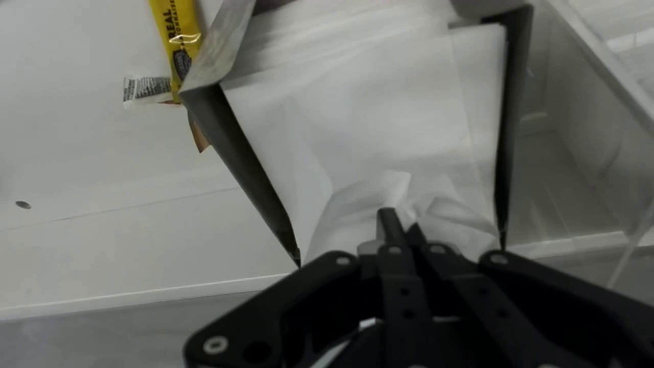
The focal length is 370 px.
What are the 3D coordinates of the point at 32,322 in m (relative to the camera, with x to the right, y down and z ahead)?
(-0.282, 0.130, 0.357)

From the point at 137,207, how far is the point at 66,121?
0.366 feet

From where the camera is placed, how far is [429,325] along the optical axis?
0.085 meters

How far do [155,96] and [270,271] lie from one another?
0.158m

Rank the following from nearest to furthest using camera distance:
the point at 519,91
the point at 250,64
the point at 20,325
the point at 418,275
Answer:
the point at 418,275 → the point at 519,91 → the point at 250,64 → the point at 20,325

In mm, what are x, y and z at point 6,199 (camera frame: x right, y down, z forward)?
(-336, 14, 391)

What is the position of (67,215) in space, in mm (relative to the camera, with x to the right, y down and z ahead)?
(-284, 31, 406)

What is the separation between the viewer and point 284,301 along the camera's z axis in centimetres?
10.0

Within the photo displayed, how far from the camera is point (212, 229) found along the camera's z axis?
1.144 ft

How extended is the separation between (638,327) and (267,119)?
0.506ft

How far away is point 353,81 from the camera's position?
0.168 m

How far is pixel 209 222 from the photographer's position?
35.7 cm

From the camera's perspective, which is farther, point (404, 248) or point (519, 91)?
point (519, 91)

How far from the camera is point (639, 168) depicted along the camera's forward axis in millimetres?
183

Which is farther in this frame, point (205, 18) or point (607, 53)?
point (205, 18)

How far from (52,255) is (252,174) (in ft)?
1.017

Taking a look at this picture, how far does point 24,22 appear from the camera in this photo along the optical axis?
0.811 feet

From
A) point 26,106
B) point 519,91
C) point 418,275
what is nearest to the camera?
point 418,275

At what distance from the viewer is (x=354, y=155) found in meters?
0.187

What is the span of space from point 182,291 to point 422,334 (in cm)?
28.0

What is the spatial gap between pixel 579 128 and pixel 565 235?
70 mm

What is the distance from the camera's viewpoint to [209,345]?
0.279ft
